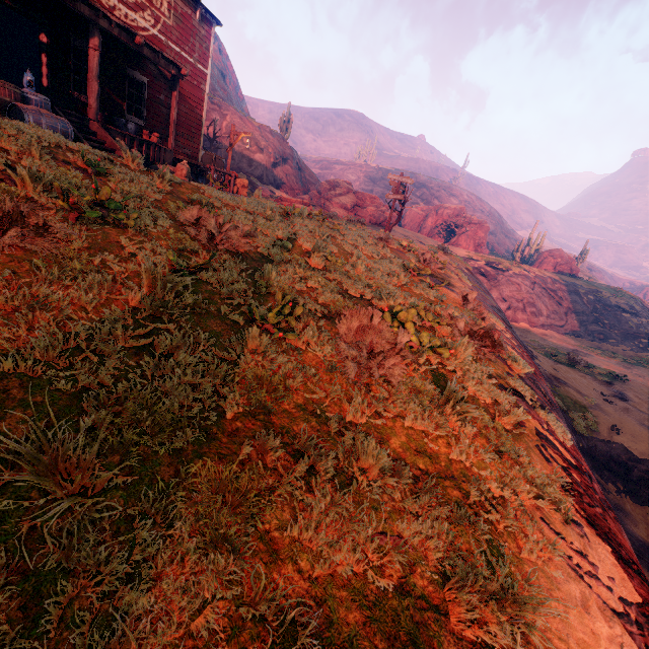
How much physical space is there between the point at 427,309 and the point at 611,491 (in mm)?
11478

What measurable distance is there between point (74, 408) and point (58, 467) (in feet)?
1.71

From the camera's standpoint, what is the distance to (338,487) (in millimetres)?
2506

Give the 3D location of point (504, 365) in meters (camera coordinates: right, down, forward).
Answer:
(3.59, 0.82, 6.48)

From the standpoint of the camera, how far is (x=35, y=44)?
1551cm

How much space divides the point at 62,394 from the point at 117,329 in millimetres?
802

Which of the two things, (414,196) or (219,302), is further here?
(414,196)

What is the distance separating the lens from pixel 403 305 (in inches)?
279

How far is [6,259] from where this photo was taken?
10.9ft

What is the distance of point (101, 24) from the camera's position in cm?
910

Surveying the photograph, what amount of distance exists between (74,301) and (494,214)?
76626mm

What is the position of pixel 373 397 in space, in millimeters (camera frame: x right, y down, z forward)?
(578, 853, 3816)

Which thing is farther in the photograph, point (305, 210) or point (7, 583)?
point (305, 210)

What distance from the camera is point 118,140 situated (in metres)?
9.99

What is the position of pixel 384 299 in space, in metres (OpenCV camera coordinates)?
(1.15, -0.47, 6.19)

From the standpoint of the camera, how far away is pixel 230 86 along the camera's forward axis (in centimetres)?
4819

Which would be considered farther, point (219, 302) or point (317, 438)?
point (219, 302)

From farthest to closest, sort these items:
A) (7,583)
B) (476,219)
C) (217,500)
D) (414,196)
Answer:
(414,196) > (476,219) > (217,500) > (7,583)

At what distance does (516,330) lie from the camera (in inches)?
1134

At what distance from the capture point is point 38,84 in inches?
632

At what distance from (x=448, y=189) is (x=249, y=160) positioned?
153 feet

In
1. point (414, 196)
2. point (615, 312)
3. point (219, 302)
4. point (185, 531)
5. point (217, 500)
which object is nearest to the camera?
point (185, 531)

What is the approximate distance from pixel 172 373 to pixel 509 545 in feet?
11.3
